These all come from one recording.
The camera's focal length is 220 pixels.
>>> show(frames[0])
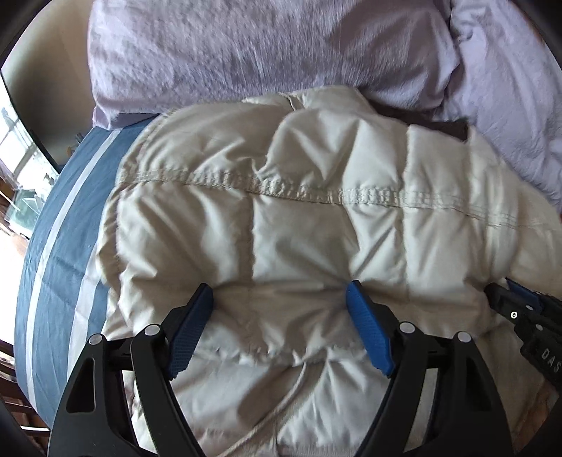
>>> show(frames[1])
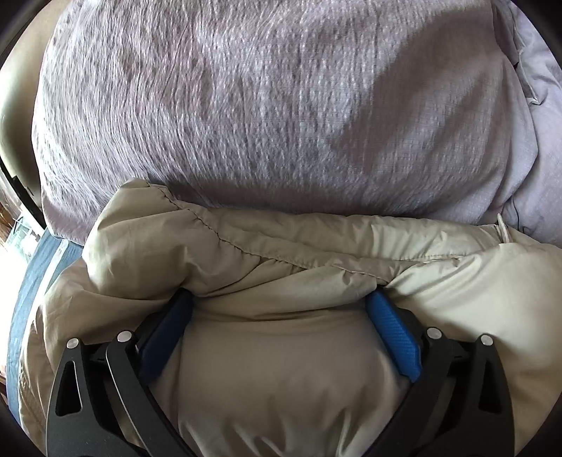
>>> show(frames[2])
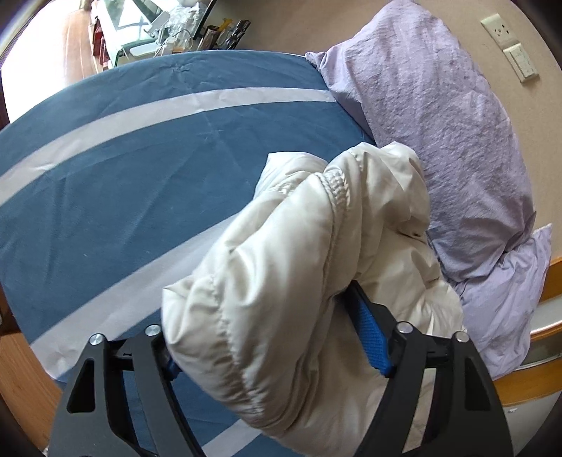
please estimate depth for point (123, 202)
11.1 cm

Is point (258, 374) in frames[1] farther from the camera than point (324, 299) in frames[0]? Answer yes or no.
No

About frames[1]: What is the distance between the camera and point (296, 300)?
10.0 cm

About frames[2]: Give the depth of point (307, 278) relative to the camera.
7.8 cm

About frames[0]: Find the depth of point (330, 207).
12.1 cm

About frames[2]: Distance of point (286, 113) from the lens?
22.6 cm

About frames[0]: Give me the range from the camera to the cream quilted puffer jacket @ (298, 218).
11.8 cm

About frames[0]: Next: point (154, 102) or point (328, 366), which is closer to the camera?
Point (328, 366)

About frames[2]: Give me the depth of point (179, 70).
15.9 cm

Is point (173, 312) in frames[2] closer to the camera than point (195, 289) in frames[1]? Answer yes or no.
Yes

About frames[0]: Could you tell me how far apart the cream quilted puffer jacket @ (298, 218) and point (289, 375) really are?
8.8 cm

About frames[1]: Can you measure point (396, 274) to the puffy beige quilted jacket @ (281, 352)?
7.4 cm

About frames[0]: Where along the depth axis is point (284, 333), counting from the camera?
10.3 cm

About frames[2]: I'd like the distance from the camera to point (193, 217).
13.8 cm

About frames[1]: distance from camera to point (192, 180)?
13.4 cm

